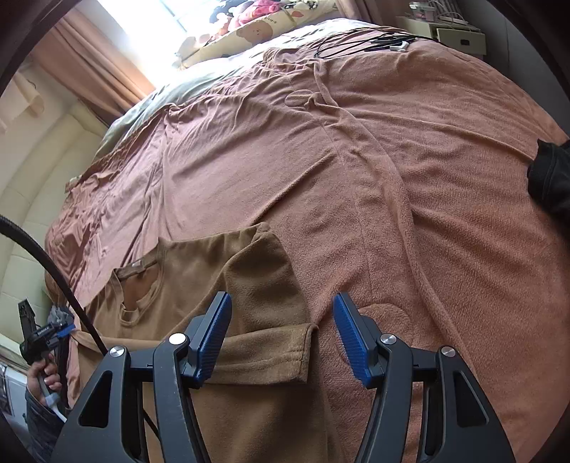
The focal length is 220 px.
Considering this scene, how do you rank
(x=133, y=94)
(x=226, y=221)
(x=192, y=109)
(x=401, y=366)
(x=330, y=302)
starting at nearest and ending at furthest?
1. (x=401, y=366)
2. (x=330, y=302)
3. (x=226, y=221)
4. (x=192, y=109)
5. (x=133, y=94)

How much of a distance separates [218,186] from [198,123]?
28.5cm

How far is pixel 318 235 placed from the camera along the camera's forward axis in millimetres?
199

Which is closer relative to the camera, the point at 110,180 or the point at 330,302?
the point at 330,302

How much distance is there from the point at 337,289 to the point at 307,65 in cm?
41.1

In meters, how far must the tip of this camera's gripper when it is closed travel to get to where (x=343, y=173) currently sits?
0.151

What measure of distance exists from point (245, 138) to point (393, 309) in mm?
322

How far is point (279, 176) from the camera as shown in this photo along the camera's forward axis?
260 millimetres

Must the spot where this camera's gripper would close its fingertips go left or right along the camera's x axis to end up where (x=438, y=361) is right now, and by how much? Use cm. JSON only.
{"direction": "right", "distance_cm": 5.6}

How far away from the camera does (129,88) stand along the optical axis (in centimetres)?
100.7

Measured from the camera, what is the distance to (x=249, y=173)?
0.290 m

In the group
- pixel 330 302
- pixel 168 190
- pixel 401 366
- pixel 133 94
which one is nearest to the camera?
pixel 401 366

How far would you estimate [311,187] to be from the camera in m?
0.229

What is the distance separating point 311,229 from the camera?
205 millimetres

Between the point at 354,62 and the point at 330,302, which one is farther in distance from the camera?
the point at 354,62

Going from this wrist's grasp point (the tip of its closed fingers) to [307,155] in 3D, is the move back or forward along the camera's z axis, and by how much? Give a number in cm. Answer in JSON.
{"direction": "forward", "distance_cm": 12.6}

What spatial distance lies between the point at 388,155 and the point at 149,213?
0.428 m

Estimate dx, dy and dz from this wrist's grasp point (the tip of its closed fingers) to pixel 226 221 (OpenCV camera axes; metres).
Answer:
(-0.073, -0.064, 0.138)

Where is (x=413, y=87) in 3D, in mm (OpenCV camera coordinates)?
(188, -232, 235)

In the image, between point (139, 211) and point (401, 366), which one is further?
point (139, 211)

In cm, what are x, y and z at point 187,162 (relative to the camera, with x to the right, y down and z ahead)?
(-19.4, -15.9, 39.4)

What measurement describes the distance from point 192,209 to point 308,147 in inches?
7.45

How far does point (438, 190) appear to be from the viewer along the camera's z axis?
168 millimetres

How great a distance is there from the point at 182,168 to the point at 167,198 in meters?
0.071

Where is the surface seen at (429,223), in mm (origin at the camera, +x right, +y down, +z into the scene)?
(120, -17, 161)

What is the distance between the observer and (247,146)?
12.77 inches

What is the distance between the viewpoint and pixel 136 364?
0.062 m
